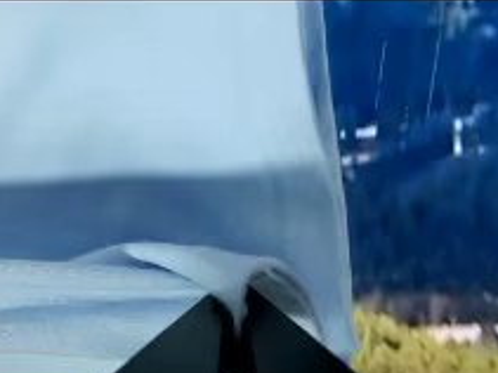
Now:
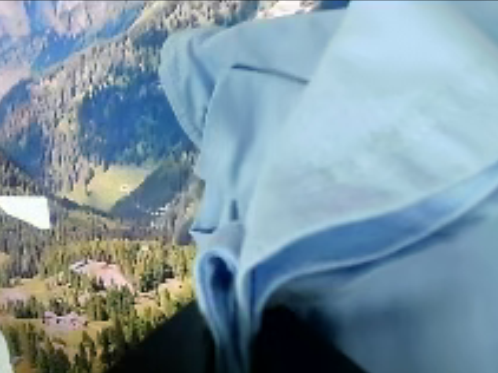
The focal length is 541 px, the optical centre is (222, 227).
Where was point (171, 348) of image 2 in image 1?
on the gripper
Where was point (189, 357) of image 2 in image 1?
on the gripper
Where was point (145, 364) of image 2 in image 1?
on the gripper
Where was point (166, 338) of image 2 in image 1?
on the gripper
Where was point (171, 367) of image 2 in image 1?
on the gripper
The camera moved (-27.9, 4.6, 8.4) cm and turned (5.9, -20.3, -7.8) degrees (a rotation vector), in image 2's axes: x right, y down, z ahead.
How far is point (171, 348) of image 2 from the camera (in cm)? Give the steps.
In image 1: it moves with the camera, so can't triangulate
Depth by eye ≈ 11.7 cm
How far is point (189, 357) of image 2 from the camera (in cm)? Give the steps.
In image 1: it moves with the camera, so can't triangulate
Depth by eye ≈ 11.6 cm
